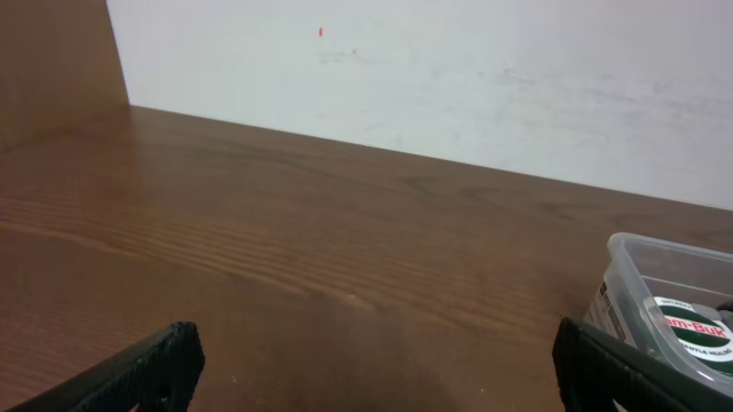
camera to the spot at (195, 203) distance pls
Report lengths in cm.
43.9
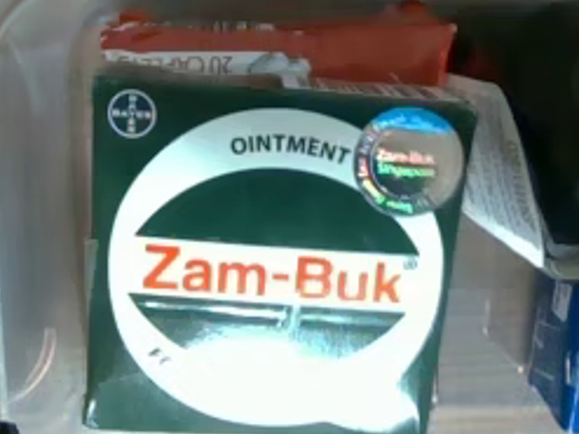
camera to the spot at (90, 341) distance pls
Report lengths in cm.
13.1
